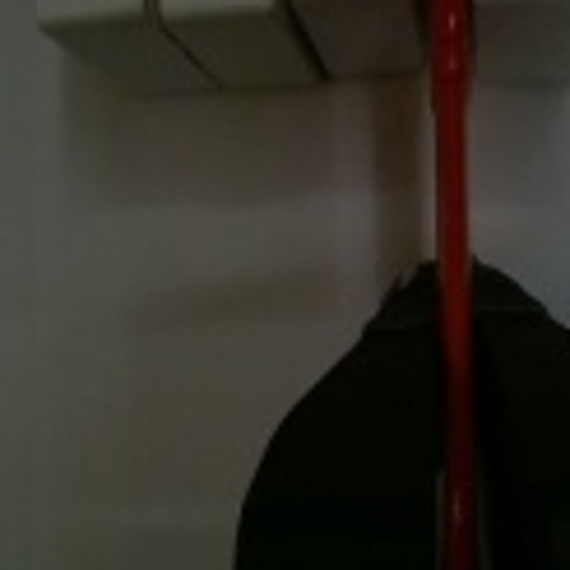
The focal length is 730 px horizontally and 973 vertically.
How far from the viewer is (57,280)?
0.184 m

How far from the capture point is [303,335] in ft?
0.543

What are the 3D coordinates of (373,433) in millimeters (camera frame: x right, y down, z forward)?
(10, 13, 86)

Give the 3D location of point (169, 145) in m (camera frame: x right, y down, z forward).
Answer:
(-0.027, -0.025, 0.178)

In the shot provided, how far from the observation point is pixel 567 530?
2.75 inches

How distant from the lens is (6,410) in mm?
185

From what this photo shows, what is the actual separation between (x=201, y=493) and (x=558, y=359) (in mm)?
95

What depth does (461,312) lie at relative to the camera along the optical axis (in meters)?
0.114

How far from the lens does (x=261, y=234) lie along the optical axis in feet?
0.557

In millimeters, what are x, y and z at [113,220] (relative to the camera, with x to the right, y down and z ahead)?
(-40, -12, 181)

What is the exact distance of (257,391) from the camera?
167 millimetres

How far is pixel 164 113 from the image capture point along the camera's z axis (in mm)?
178

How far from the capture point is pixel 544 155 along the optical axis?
157mm

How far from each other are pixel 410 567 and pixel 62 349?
5.03 inches
